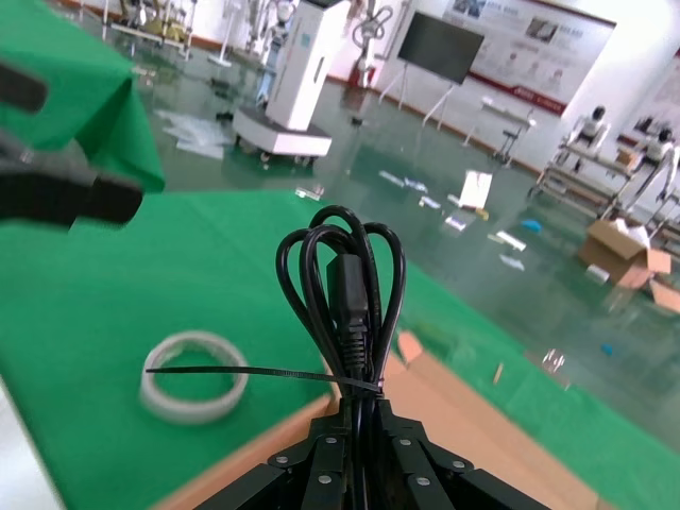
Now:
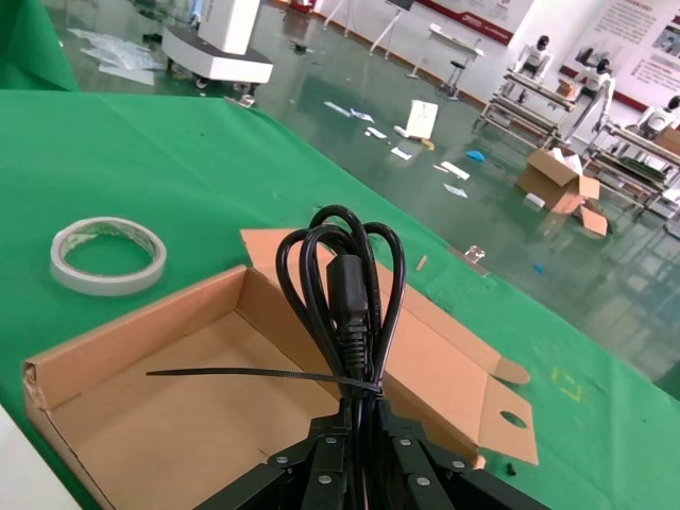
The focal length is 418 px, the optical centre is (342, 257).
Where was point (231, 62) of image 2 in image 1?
[294, 137]
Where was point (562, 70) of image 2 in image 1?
[620, 139]
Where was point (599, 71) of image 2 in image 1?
[661, 141]
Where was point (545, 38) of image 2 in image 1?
[601, 109]
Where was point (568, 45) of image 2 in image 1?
[626, 114]
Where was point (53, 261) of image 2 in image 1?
[143, 387]
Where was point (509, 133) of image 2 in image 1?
[565, 201]
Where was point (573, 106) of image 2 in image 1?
[634, 175]
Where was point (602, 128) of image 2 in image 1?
[668, 197]
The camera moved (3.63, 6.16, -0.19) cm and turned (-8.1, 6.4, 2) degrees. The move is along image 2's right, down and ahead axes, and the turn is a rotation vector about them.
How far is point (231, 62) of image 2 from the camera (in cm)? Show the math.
In image 1: (294, 137)
Lens distortion: small
Without the rotation = (294, 137) rotated by (8.1, -6.4, -2) degrees = (236, 69)
Parallax in y = 69 - 62 = 7 px, too small to triangulate
Depth by eye ≈ 286.7 cm
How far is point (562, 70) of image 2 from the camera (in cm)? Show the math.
In image 1: (620, 139)
Lens distortion: small
Without the rotation = (620, 139) rotated by (8.1, -6.4, -2) degrees = (564, 73)
Parallax in y = 73 - 70 = 3 px, too small to triangulate
Depth by eye ≈ 614.6 cm
